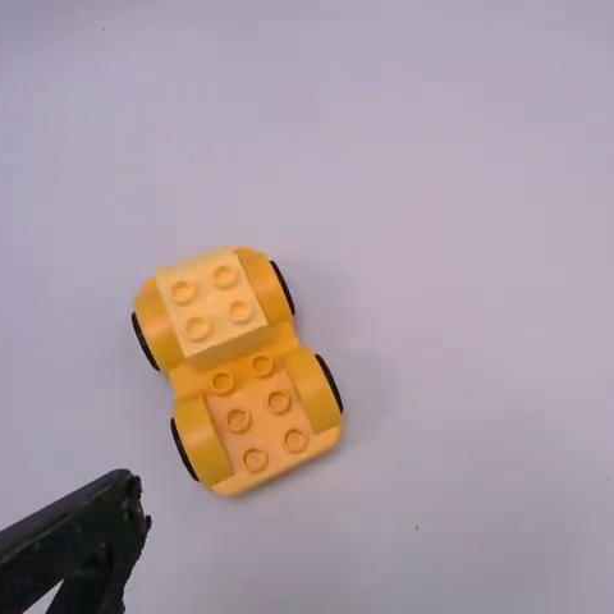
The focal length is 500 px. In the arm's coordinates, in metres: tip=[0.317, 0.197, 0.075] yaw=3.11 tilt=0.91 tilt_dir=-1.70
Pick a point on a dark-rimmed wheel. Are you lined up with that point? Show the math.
Dark-rimmed wheel: pixel (181, 448)
Spot straight below the gripper: (353, 528)
Error right in the image ≈ -0.063 m
Error up in the image ≈ 0.025 m
Image right, in the arm's axes = (cos(yaw), sin(yaw)) = (cos(3.11), sin(3.11)) = (-1.000, 0.032)
Image up, in the arm's axes = (-sin(yaw), cos(yaw)) = (-0.032, -1.000)
Move = error right · image right + error up · image up = -0.063 · (-1.000, 0.032) + 0.025 · (-0.032, -1.000) = (0.062, -0.027) m
New position = tip + move = (0.317, 0.197) + (0.062, -0.027) = (0.379, 0.170) m
Length of the move = √(0.062² + (-0.027)²) = 0.068 m
Lined up (within 0.02 m)? 0.068 ≥ 0.02, so no
